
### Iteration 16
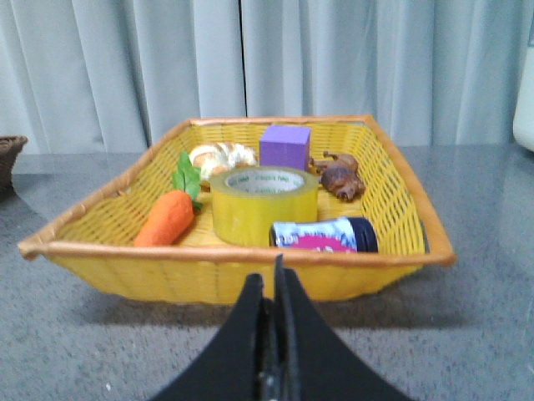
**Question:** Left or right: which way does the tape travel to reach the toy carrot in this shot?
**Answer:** Left

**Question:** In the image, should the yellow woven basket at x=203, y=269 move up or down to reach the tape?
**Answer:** Up


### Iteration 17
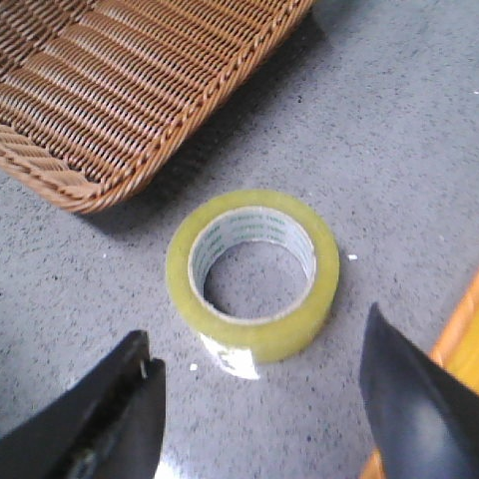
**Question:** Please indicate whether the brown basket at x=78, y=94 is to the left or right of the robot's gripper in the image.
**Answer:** Left


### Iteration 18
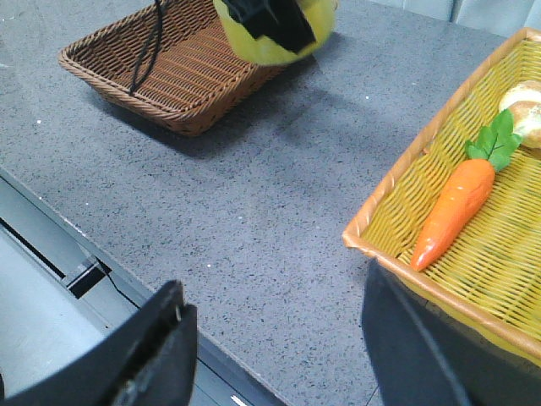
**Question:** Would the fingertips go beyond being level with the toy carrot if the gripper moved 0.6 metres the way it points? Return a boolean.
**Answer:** True

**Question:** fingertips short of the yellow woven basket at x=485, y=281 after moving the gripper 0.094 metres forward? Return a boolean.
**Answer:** True

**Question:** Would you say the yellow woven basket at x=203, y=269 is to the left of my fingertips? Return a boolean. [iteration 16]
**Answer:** True

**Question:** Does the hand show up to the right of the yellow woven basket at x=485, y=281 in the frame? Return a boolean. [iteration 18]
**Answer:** False

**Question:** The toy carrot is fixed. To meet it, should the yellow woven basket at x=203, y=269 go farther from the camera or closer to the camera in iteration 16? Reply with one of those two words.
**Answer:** Farther

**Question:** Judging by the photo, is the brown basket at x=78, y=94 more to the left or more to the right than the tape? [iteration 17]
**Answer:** Left

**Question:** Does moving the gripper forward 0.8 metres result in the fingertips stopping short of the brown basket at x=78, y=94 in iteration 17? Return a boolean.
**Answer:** False

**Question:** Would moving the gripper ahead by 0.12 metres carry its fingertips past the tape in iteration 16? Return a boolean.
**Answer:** False

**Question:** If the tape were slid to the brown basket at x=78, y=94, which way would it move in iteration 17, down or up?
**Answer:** Up

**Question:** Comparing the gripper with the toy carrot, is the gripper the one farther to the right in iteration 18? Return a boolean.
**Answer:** False

